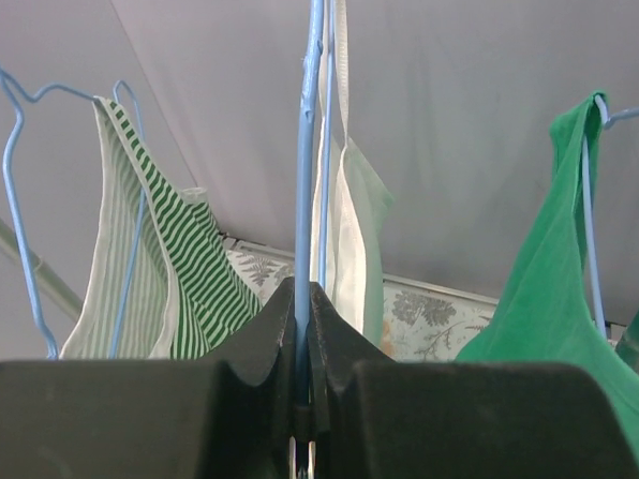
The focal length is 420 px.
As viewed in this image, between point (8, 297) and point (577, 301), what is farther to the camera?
point (8, 297)

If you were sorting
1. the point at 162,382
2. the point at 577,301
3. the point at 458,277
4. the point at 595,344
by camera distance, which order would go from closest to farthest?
the point at 162,382 < the point at 595,344 < the point at 577,301 < the point at 458,277

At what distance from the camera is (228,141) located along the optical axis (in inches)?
24.99

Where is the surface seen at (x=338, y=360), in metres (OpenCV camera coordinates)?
(0.003, 0.022, 0.077)

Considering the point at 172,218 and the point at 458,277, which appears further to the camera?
the point at 458,277

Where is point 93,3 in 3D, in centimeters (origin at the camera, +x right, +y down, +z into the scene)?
(-28.1, -29.4, 50.8)

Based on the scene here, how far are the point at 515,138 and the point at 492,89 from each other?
0.204ft

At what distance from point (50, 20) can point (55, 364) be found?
582 mm

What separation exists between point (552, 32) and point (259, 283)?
52.3 centimetres

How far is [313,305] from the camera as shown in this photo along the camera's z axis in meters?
0.11

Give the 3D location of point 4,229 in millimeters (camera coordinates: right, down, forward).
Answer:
(-314, -10, 405)

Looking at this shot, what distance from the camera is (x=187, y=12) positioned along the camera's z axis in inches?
19.54

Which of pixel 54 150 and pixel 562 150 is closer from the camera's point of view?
pixel 562 150

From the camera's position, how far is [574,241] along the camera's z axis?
28.1cm

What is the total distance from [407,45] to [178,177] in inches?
17.46

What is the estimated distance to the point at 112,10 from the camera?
0.53 metres

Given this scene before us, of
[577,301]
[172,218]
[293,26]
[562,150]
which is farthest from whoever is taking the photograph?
[293,26]

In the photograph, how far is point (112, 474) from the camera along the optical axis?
0.03 meters

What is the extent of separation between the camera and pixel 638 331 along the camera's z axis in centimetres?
28.6

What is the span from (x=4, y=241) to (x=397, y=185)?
454mm

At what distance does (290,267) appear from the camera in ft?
2.38

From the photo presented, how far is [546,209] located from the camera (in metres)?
0.36

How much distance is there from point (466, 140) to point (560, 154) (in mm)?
123
